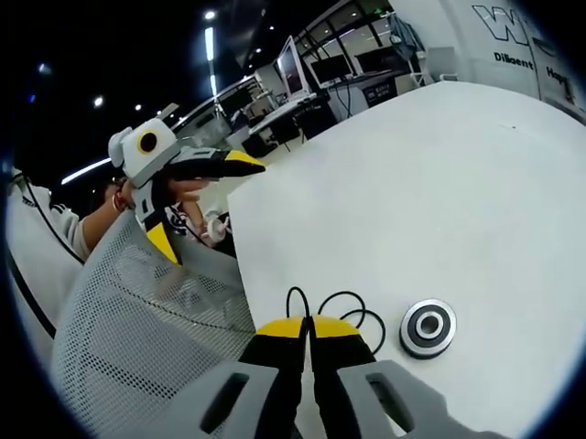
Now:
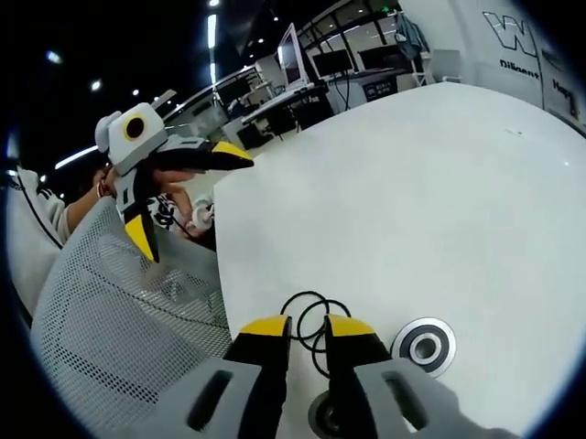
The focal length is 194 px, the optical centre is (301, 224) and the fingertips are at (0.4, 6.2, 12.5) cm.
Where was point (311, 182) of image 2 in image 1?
[322, 188]
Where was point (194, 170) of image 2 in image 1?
[208, 178]
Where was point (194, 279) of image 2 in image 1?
[210, 287]
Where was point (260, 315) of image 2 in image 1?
[277, 317]
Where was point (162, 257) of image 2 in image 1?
[185, 263]
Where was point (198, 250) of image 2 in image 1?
[218, 257]
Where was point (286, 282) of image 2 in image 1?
[304, 280]
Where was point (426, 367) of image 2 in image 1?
[430, 342]
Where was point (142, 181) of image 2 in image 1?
[159, 191]
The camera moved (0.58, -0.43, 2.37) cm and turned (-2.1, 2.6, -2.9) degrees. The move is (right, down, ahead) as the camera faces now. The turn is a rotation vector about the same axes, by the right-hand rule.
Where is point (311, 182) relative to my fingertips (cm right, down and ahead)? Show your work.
In image 1: (322, 188)
Lens distortion: small
Without the rotation = (322, 188) rotated by (2.1, -2.6, 2.9) degrees = (315, 182)
Parallax in x = 315 - 311 = 4 px, too small to triangulate
Depth by eye ~ 28.6 cm
Right of the camera ~ 1.6 cm
Down from the camera ~ -6.4 cm
Offset = (right, down, depth) - fingertips = (1.6, -6.4, 28.6) - (0.4, 6.2, 12.5) = (1.2, -12.6, 16.1) cm
Would closing now pinch that exact spot? no
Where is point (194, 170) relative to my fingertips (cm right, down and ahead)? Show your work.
In image 1: (208, 178)
Lens distortion: too large to triangulate
Depth by eye ~ 20.0 cm
Right of the camera ~ -12.7 cm
Down from the camera ~ -6.5 cm
Offset = (right, down, depth) - fingertips = (-12.7, -6.5, 20.0) - (0.4, 6.2, 12.5) = (-13.1, -12.7, 7.5) cm
Would closing now pinch that exact spot? no
